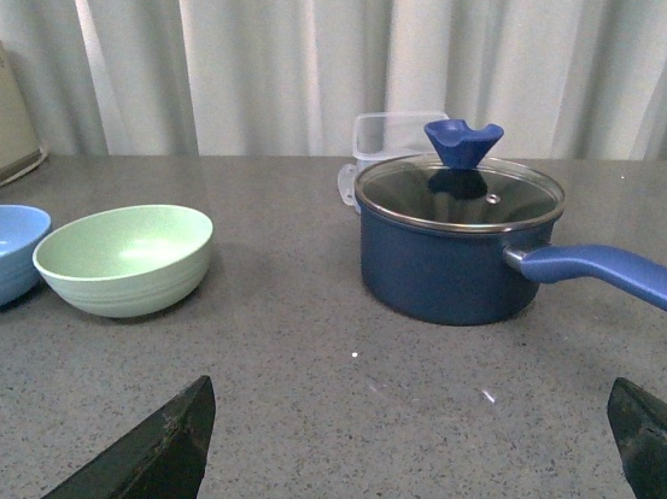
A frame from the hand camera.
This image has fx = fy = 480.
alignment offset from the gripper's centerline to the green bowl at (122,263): left by 0.23 m and down by 0.14 m
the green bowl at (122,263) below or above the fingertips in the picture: above
